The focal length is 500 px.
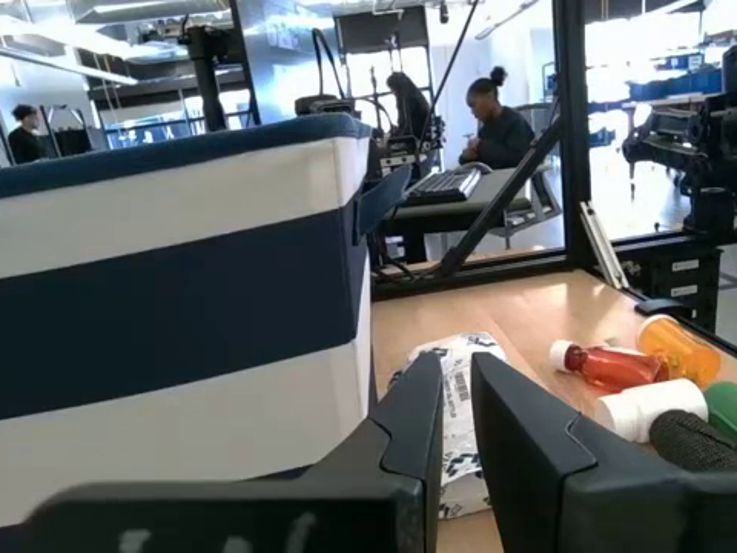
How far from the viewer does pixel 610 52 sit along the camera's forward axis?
11.911 ft

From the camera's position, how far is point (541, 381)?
1.522 ft

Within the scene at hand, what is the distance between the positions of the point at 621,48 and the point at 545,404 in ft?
14.249

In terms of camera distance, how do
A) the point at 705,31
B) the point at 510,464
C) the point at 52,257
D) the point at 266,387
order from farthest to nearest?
the point at 705,31 → the point at 266,387 → the point at 52,257 → the point at 510,464

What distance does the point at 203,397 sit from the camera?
0.783ft

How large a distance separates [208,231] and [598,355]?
37.5 centimetres

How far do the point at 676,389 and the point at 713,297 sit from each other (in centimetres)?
51.6

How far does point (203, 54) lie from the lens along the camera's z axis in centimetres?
125.1

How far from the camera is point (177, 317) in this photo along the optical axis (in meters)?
0.222

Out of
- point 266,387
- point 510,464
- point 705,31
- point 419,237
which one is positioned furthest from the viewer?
point 705,31

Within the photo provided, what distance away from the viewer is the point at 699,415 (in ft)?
1.119

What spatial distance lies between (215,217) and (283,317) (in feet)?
0.175

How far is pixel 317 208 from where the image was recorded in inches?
8.41

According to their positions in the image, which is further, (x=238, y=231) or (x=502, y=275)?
(x=502, y=275)

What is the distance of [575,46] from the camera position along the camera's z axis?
26.21 inches

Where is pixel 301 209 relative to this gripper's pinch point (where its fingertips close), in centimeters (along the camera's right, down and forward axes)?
(-4.6, -4.8, 10.4)

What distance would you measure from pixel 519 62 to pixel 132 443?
12.900 feet

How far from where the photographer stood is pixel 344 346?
0.240m

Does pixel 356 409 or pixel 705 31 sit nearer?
pixel 356 409

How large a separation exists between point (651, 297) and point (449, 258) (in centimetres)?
32.7

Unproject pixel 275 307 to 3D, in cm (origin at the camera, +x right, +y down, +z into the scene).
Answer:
(-4.1, 1.4, 22.7)

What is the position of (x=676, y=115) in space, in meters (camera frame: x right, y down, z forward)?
(0.493, -0.257, 0.759)

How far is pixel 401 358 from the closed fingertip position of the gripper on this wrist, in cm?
45.9

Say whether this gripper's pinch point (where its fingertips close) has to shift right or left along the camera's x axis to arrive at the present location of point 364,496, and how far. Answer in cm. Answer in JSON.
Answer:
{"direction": "left", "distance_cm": 1.8}

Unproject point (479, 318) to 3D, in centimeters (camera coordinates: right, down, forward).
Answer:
(14.5, 5.5, 63.8)

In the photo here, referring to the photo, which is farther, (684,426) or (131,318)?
(684,426)

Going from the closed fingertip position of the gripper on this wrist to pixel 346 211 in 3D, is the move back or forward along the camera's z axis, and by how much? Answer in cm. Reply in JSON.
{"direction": "forward", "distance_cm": 11.4}
